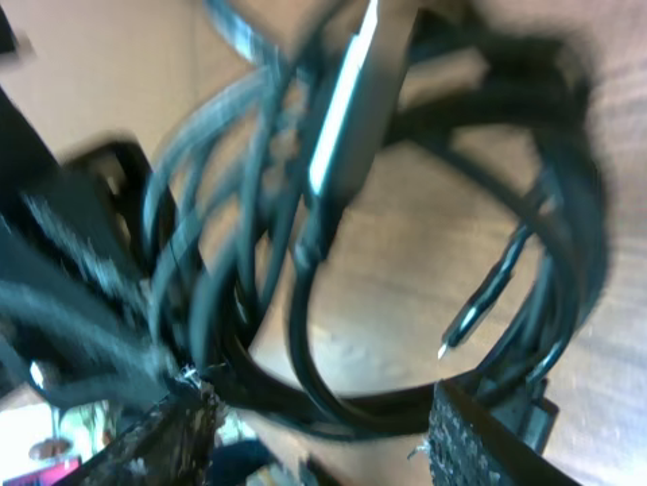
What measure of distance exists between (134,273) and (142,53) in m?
0.852

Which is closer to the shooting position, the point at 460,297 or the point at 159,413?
the point at 159,413

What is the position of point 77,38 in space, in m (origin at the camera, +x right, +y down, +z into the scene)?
(-0.426, -0.354, 0.754)

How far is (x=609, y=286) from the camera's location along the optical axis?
288 millimetres

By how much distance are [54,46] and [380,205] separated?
2.138 feet

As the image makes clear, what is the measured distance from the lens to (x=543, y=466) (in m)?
0.060

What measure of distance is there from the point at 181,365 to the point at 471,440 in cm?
6.3

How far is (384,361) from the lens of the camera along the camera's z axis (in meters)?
0.482

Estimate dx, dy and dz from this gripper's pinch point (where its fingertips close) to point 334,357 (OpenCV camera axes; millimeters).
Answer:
(14, 112, 467)

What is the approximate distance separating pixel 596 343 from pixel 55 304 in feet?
1.059

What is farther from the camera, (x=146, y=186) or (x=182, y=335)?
(x=146, y=186)

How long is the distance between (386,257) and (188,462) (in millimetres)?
401

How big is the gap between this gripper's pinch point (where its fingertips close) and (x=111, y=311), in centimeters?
5.4

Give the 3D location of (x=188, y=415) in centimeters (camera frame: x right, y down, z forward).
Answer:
(-2.3, 3.0, 7.6)

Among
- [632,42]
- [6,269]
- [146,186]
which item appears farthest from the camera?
[632,42]

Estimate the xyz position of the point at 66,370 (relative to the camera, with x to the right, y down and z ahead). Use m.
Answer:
(-0.073, 0.036, 0.125)

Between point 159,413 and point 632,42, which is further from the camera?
point 632,42

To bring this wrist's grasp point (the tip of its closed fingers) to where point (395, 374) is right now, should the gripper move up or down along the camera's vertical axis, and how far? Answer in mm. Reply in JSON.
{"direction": "down", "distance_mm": 107}

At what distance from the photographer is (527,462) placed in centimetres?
6.1

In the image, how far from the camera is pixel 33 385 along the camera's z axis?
12.6 cm

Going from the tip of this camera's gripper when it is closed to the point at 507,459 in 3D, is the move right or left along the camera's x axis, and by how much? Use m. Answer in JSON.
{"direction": "right", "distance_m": 0.026}

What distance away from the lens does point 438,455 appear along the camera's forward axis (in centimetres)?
8.8

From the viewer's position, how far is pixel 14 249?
113 mm

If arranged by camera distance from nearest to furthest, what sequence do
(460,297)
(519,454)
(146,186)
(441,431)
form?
(519,454)
(441,431)
(146,186)
(460,297)

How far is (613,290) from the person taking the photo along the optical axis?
0.286 metres

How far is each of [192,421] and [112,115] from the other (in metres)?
0.858

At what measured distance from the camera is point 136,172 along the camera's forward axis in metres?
0.165
